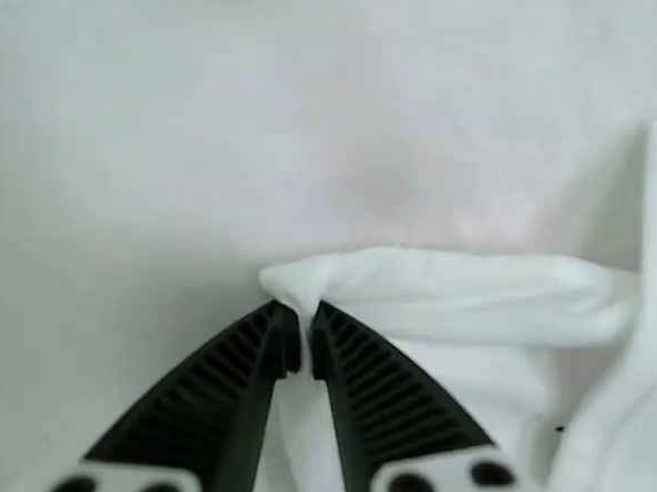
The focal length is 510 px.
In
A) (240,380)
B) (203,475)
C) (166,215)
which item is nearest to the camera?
(203,475)

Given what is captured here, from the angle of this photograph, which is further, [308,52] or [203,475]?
[308,52]

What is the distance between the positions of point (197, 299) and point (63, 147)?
51 mm

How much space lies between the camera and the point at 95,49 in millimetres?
113

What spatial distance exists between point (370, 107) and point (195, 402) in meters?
0.08

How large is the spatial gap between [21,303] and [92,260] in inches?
1.01

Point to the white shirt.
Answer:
(452, 291)

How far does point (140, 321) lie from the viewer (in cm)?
14.4

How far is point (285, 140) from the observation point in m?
0.12

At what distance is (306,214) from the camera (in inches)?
5.21

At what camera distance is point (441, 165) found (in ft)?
0.43

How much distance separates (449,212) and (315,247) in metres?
0.04

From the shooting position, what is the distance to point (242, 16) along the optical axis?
110 mm

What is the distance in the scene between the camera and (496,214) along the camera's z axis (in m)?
0.14

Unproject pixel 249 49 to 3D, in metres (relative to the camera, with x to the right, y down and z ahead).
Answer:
(-0.018, -0.044, 0.114)

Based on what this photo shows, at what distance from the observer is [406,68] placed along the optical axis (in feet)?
0.39

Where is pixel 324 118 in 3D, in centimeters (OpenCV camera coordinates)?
(-0.1, -3.1, 12.2)

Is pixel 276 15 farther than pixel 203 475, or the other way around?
pixel 276 15
